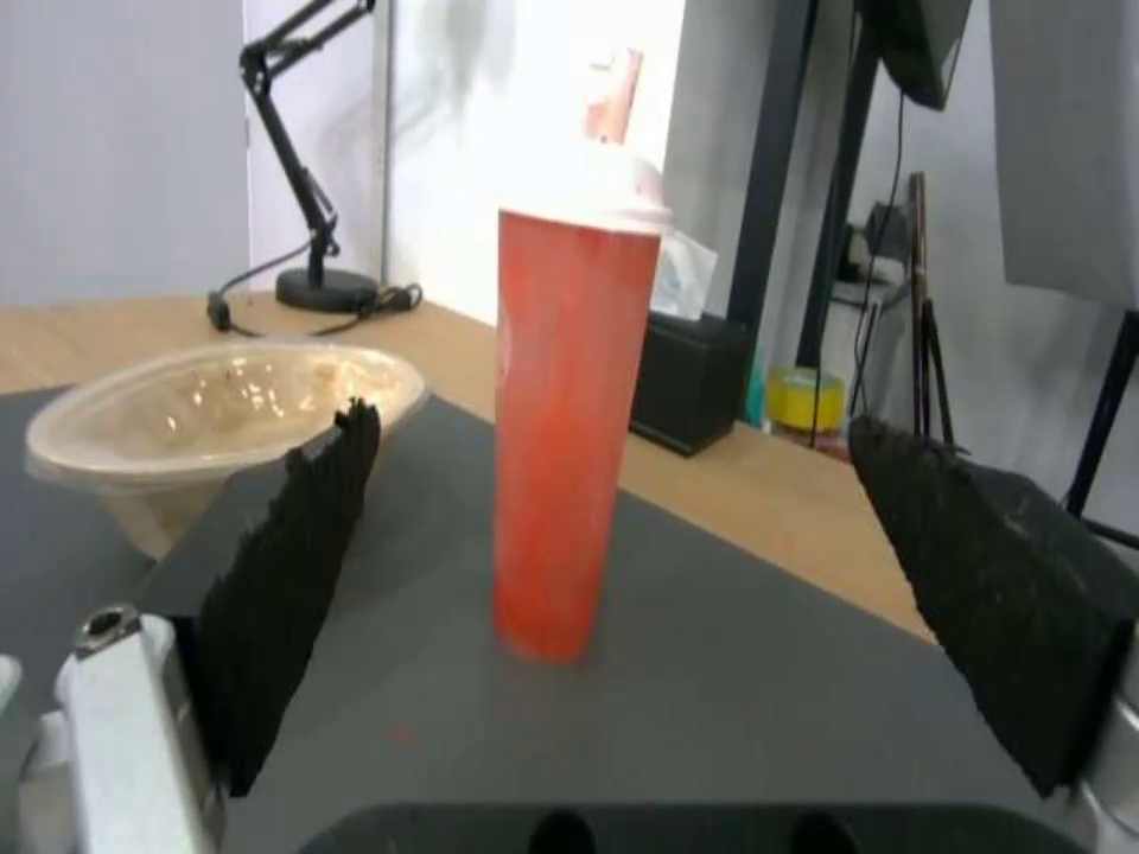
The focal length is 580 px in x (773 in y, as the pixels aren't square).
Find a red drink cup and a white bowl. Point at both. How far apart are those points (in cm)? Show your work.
Red drink cup: pixel (576, 259), depth: about 23.8 cm
White bowl: pixel (152, 437), depth: about 34.1 cm
Difference across the image: about 25.9 cm
Depth difference = 34.1 - 23.8 = 10.3 cm
Total distance = sqrt(difference across the image^2 + depth difference^2) = sqrt(25.9^2 + 10.3^2) = 27.9 cm
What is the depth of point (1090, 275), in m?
1.294
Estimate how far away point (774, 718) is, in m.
0.306
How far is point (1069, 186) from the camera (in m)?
1.315
